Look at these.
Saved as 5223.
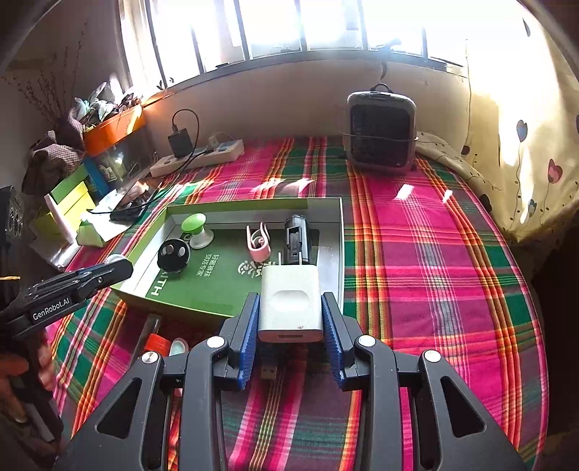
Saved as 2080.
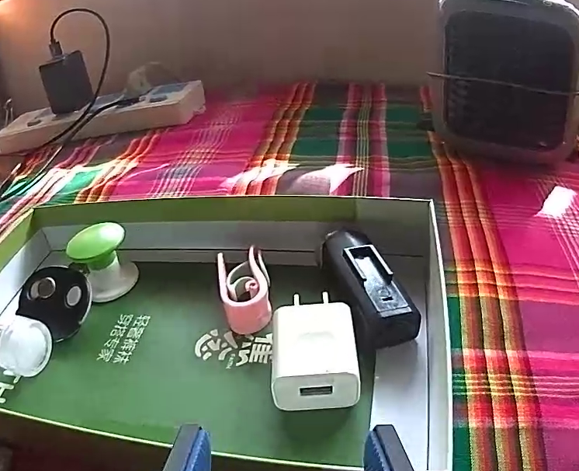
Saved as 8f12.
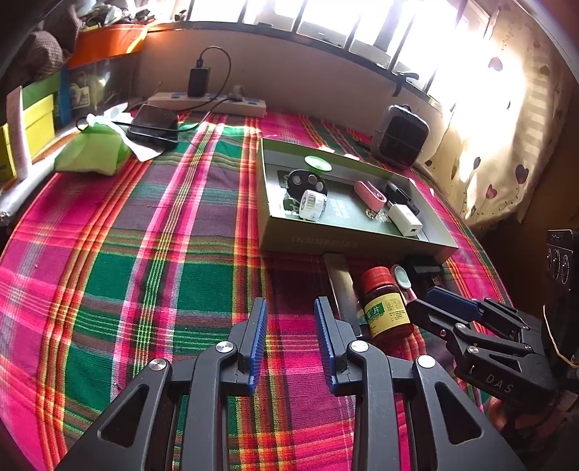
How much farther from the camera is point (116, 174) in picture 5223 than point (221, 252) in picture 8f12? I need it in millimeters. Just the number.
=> 342
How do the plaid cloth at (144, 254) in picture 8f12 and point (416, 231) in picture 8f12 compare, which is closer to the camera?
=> plaid cloth at (144, 254) in picture 8f12
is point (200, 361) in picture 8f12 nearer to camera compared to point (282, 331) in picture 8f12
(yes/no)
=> yes
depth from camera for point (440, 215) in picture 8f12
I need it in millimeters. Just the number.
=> 360
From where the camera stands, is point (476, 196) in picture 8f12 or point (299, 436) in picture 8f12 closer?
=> point (299, 436) in picture 8f12
